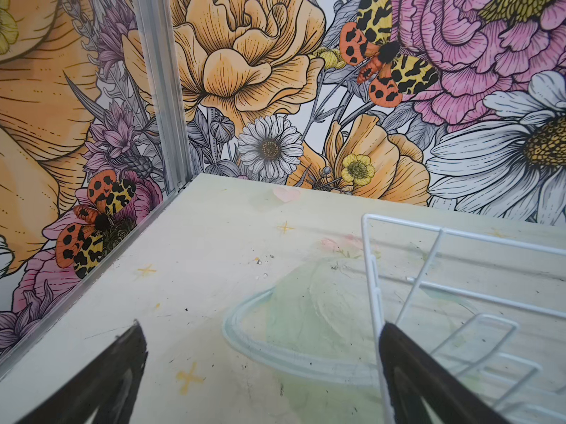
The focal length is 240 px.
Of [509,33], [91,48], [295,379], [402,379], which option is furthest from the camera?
[509,33]

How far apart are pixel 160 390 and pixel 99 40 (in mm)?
385

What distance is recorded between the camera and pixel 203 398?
192mm

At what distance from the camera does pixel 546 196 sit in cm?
42.9

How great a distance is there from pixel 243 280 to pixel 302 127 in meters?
0.277

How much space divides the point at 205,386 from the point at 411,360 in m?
0.183

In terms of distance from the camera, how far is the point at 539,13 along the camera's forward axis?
31.6cm

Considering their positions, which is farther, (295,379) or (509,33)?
(509,33)

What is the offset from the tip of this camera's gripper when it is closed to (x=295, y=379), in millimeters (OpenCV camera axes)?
(18, 87, 115)

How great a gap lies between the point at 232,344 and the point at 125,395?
16.0 centimetres

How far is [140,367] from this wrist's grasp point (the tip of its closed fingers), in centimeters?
4.7

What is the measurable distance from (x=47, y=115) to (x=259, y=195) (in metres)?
0.302

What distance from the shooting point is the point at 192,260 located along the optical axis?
0.303 meters

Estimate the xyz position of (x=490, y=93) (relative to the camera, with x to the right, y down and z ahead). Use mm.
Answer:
(296, -160, 365)

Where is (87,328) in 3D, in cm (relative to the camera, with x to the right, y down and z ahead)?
(-19.3, 10.8, 22.2)

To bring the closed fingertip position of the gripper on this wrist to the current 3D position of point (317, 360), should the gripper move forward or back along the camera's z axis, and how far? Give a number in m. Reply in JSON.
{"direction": "forward", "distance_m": 0.130}

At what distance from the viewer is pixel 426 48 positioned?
0.348 m

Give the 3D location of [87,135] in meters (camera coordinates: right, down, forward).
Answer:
(-0.257, -0.094, 0.288)

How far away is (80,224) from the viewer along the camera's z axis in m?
0.300

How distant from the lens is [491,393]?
22.3 cm

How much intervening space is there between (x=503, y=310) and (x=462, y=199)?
0.717ft

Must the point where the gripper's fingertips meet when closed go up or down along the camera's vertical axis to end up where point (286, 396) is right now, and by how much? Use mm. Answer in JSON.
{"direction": "down", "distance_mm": 94}

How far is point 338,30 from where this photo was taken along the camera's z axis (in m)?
0.350

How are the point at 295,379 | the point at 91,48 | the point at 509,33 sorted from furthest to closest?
the point at 509,33, the point at 91,48, the point at 295,379

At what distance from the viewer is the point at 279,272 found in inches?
11.83

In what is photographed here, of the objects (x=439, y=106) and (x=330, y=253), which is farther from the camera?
(x=439, y=106)

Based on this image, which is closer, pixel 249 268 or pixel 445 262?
pixel 249 268
